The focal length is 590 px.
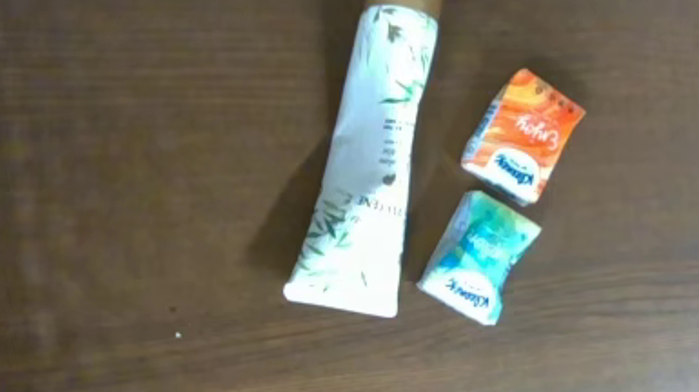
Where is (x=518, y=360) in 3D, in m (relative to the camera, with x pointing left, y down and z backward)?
(-0.115, 0.112, -0.387)

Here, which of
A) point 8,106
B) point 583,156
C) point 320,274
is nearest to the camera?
point 320,274

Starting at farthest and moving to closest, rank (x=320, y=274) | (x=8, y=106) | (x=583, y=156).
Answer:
(x=583, y=156), (x=8, y=106), (x=320, y=274)

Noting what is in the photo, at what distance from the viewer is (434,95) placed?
1.315 feet

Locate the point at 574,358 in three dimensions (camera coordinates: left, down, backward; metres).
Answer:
(-0.157, 0.113, -0.392)

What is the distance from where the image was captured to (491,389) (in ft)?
1.257

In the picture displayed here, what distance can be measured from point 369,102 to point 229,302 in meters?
0.150

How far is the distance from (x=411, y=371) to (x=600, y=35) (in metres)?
0.275

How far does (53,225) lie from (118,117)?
7.5cm

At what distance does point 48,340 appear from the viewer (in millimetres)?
359

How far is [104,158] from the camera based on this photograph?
0.374m

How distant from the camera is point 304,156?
1.269 ft

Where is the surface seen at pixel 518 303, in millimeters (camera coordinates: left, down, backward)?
(-116, 74, -391)

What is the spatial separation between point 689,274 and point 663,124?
4.46 inches

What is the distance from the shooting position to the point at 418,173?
394 millimetres

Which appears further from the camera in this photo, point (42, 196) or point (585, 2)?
point (585, 2)

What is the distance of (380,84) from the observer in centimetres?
35.3

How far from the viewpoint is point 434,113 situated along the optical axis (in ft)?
1.310

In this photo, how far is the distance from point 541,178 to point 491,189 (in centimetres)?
3.7

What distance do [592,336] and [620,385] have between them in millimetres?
41

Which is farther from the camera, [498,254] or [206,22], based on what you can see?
[206,22]

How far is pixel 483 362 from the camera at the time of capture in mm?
385
